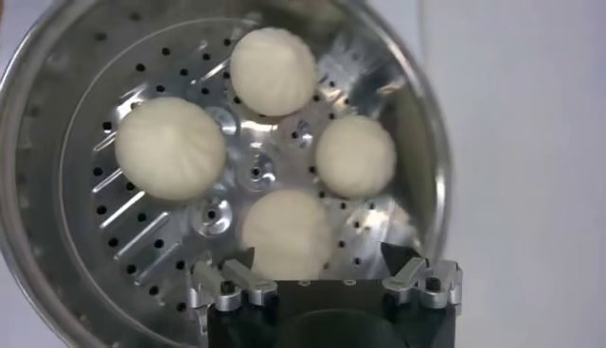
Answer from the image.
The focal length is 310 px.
From the lens, the point at [427, 163] is about 267 millimeters away.
The depth of the point at [329, 75] exceeds that of the buns @ [275, 71] by 54 millimeters.
Comparing the point at [6, 200] and the point at [361, 95], the smaller distance from the camera belongs to the point at [6, 200].
The vector from the point at [6, 200] to the buns @ [275, 71] has a length of 184 millimeters.
In this image, the depth of the point at [485, 174] is roughly 454 millimeters.
From the lens, the point at [81, 38] is about 200 millimeters away.
The point at [26, 287] is at a depth of 147 millimeters.
